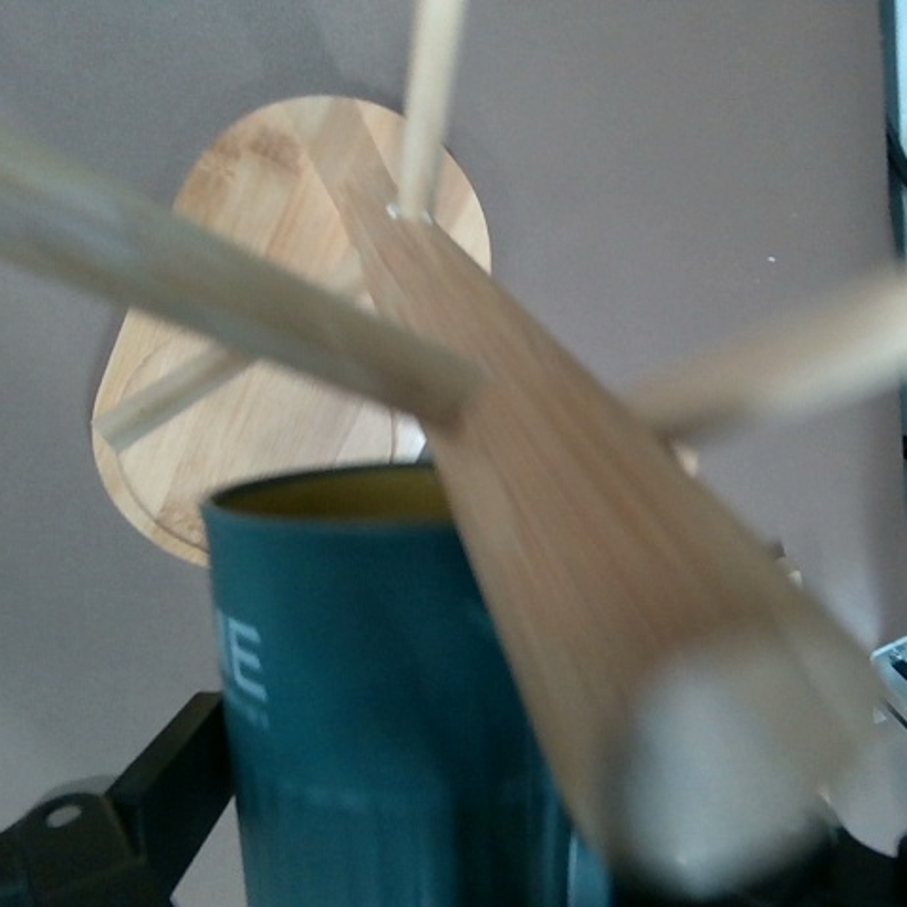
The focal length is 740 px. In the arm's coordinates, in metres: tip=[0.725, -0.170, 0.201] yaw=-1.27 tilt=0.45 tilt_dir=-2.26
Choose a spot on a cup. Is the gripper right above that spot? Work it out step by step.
Cup: pixel (393, 779)
Where the gripper would land: (358, 417)
Offset right in the image ≈ -0.015 m (as if seen from straight overhead; perspective puts the point's pixel right of the landing spot)
Offset up in the image ≈ 0.042 m (as if seen from straight overhead; perspective puts the point's pixel below the landing spot)
Image right, in the arm's axes = (cos(yaw), sin(yaw)) = (cos(-1.27), sin(-1.27)) = (0.296, -0.955)
Image up, in the arm's axes = (-sin(yaw), cos(yaw)) = (0.955, 0.296)
Move = offset right × image right + offset up × image up = -0.015 × (0.296, -0.955) + 0.042 × (0.955, 0.296) = (0.036, 0.027) m
New position = tip + move = (0.725, -0.170) + (0.036, 0.027) = (0.761, -0.143) m
Length of the move = √(0.036² + 0.027²) = 0.045 m
Lined up (within 0.02 m)? 0.045 ≥ 0.02, so no
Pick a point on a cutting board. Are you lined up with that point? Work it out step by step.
Cutting board: pixel (263, 184)
Where the gripper would land: (358, 417)
Offset right in the image ≈ -0.027 m
Offset up in the image ≈ 0.103 m
Image right, in the arm's axes = (cos(yaw), sin(yaw)) = (cos(-1.27), sin(-1.27)) = (0.296, -0.955)
Image up, in the arm's axes = (-sin(yaw), cos(yaw)) = (0.955, 0.296)
Move = offset right × image right + offset up × image up = -0.027 × (0.296, -0.955) + 0.103 × (0.955, 0.296) = (0.090, 0.056) m
New position = tip + move = (0.725, -0.170) + (0.090, 0.056) = (0.815, -0.114) m
Length of the move = √(0.090² + 0.056²) = 0.106 m
Lined up (within 0.02 m)? 0.106 ≥ 0.02, so no
